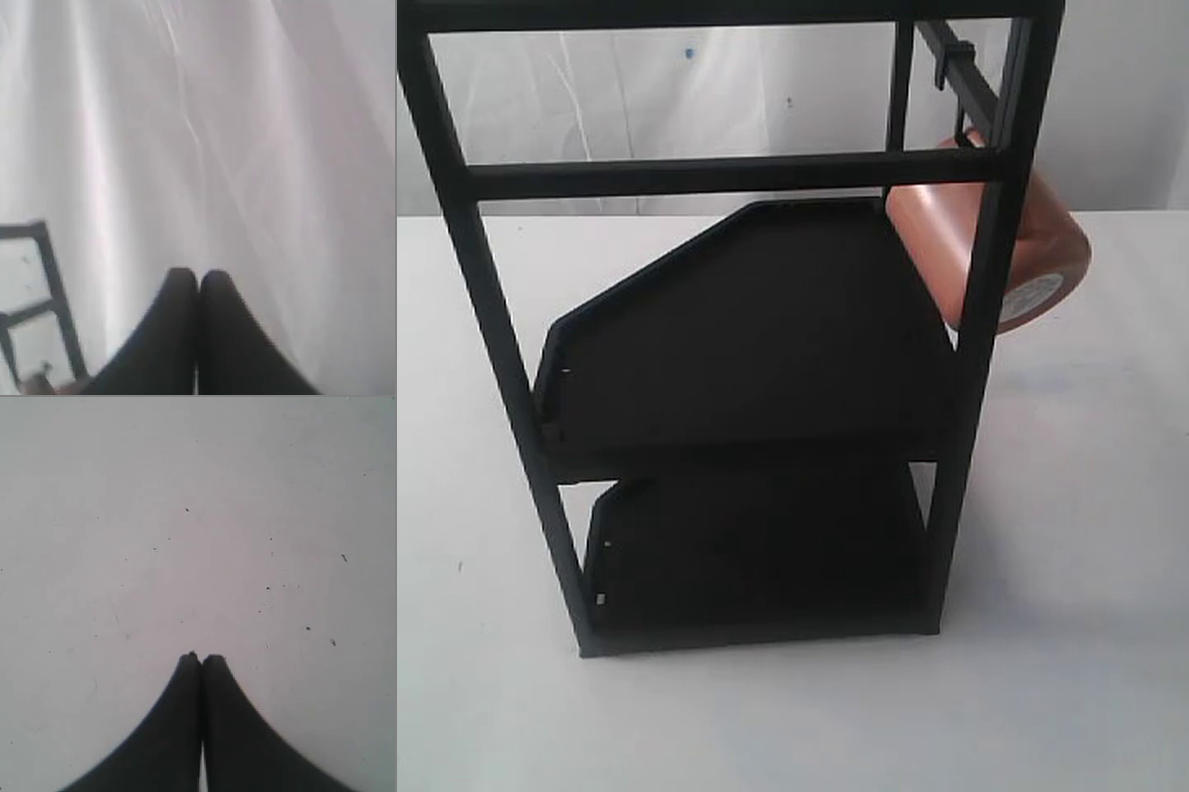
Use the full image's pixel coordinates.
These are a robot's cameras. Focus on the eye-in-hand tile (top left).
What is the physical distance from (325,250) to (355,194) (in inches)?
2.84

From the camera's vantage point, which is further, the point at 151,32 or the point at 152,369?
the point at 151,32

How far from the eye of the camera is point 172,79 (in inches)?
27.59

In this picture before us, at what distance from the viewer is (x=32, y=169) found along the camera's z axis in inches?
28.86

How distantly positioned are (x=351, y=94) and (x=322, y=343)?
28.5 cm

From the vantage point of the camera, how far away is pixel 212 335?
90 mm

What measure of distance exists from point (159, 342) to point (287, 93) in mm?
593

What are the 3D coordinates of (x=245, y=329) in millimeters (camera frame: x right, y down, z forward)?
(8, 21, 91)

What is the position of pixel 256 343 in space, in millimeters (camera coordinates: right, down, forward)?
(9, 22, 88)

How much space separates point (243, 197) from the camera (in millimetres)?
669

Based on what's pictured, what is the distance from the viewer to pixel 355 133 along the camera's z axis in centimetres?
63.8

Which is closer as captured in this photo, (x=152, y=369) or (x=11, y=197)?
(x=152, y=369)

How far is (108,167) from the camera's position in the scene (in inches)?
27.18

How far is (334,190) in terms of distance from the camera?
64.2cm

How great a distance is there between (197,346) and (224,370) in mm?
14

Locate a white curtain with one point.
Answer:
(267, 82)

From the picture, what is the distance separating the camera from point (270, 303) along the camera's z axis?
2.163 feet
